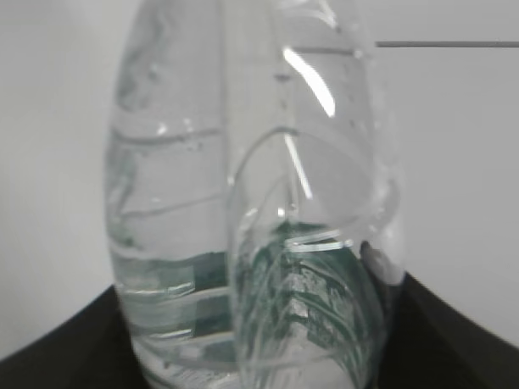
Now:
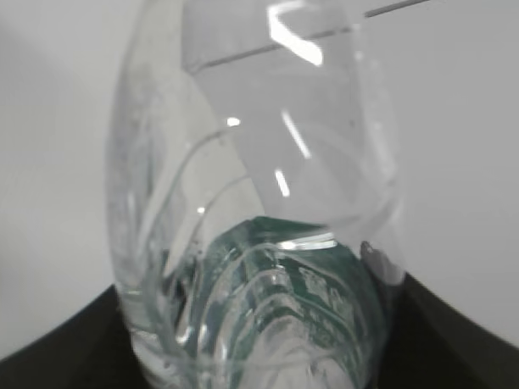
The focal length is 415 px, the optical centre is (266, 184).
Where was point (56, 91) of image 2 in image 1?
[53, 27]
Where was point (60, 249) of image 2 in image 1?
[16, 191]
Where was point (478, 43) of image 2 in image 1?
[471, 100]
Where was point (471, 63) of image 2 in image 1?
[460, 117]
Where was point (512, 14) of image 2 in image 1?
[507, 83]
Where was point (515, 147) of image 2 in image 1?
[479, 204]
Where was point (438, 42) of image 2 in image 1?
[435, 89]
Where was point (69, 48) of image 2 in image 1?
out of view
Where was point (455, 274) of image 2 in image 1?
hidden
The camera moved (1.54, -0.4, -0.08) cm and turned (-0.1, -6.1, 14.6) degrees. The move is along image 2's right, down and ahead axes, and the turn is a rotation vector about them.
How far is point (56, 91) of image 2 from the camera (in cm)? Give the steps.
Same point in image 1: (53, 27)
Lens distortion: small
Corrected for the turn = (53, 27) rotated by (0.1, 6.1, -14.6) degrees = (75, 85)
Parallax in x = 75 - 56 = 19 px
Pixels from centre = 75 - 266 = -191 px
Depth = (focal length · move right - pixels from centre · move ahead) / parallax = (415 · 1.54 - (-191) · (-0.08)) / 19 = (639.1 - 15.28) / 19 = 623.82 / 19 = 32.8 cm
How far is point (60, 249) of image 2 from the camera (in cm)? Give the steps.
Same point in image 1: (16, 191)
Lens distortion: small
Corrected for the turn = (16, 191) rotated by (0.1, 6.1, -14.6) degrees = (81, 244)
Parallax in x = 81 - 60 = 21 px
Pixels from centre = 81 - 266 = -185 px
Depth = (focal length · move right - pixels from centre · move ahead) / parallax = (415 · 1.54 - (-185) · (-0.08)) / 21 = (639.1 - 14.8) / 21 = 624.3 / 21 = 29.7 cm
